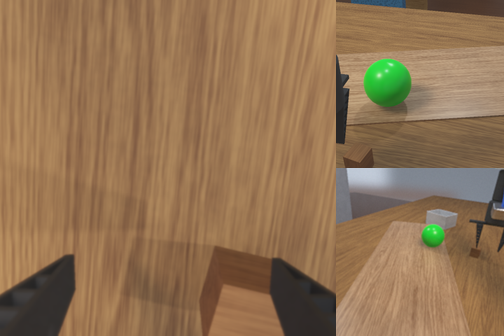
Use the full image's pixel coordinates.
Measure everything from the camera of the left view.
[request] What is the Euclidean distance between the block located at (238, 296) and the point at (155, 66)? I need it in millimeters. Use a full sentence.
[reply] As the crow flies, the block located at (238, 296) to the point at (155, 66) is 81 mm.
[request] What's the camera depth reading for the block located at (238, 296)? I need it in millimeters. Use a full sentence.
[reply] The distance from the camera to the block located at (238, 296) is 123 mm.
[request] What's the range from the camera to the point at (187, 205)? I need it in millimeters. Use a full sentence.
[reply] Measured from the camera, the point at (187, 205) is 148 mm away.
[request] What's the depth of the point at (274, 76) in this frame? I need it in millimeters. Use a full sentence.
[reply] The distance between the camera and the point at (274, 76) comes out to 138 mm.
